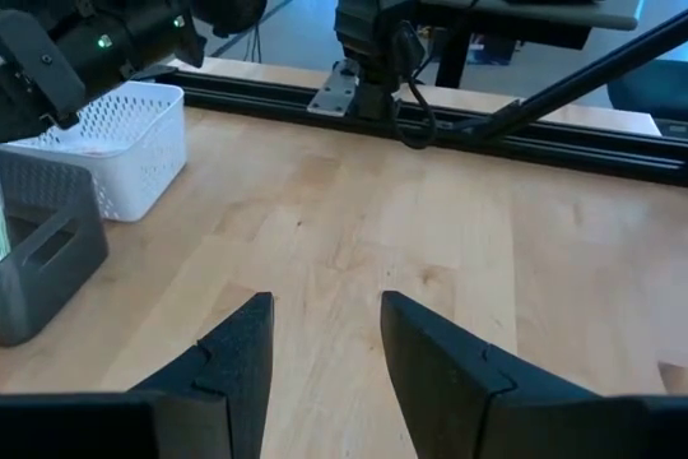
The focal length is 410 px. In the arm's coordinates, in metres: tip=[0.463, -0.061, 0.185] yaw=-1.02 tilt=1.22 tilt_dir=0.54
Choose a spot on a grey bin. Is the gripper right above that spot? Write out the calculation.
Grey bin: at (17, 273)
Going straight down, the gripper lands: below the image
Error right in the image ≈ -0.194 m
Error up in the image ≈ 0.127 m
Image right, in the arm's axes = (cos(yaw), sin(yaw)) = (cos(-1.02), sin(-1.02)) = (0.523, -0.852)
Image up, in the arm's axes = (-sin(yaw), cos(yaw)) = (0.852, 0.523)
Move = error right × image right + error up × image up = -0.194 × (0.523, -0.852) + 0.127 × (0.852, 0.523) = (0.007, 0.232) m
New position = tip + move = (0.463, -0.061) + (0.007, 0.232) = (0.470, 0.171) m
Distance to move = √(0.007² + 0.232²) = 0.232 m
Lined up (within 0.02 m)? 0.232 ≥ 0.02, so no
